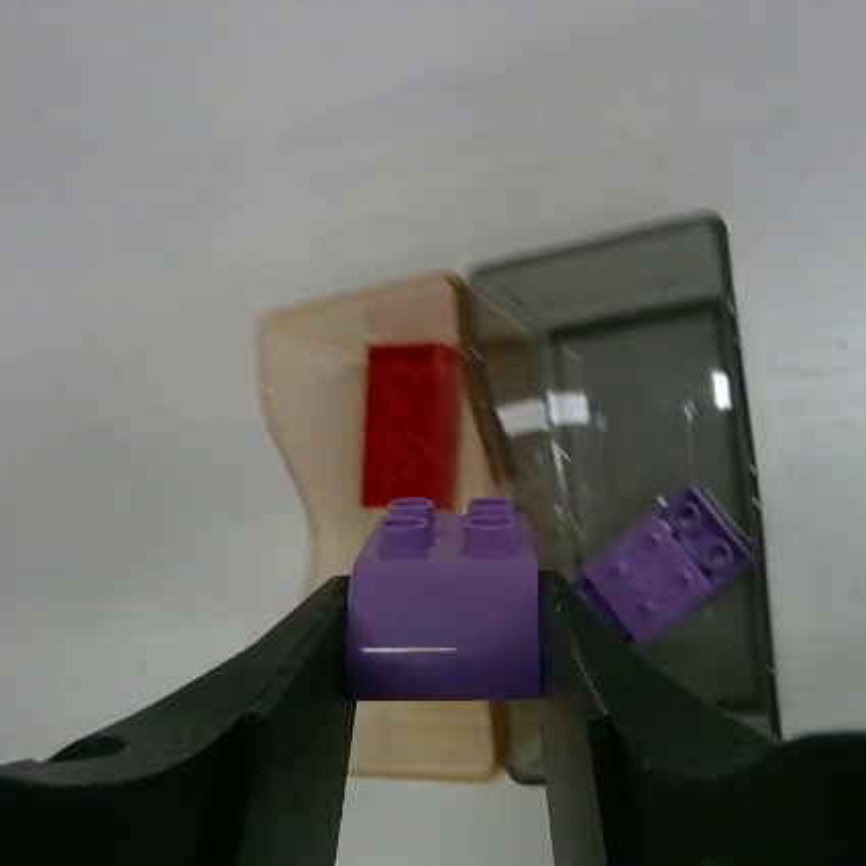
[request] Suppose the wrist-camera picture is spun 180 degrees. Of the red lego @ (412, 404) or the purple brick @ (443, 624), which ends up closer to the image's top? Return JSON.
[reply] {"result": "the purple brick"}
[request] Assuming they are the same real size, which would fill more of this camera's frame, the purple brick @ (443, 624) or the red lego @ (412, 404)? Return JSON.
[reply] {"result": "the purple brick"}
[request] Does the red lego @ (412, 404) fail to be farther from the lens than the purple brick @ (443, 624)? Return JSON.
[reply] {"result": "no"}
